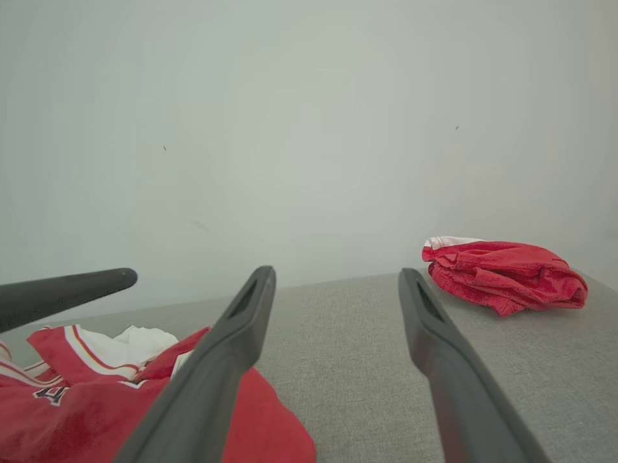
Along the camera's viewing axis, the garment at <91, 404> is 23.3 cm out.
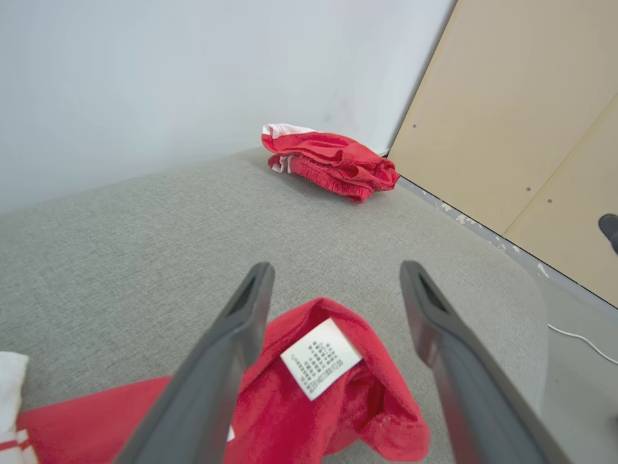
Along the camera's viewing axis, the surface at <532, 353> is 30.3 cm out.
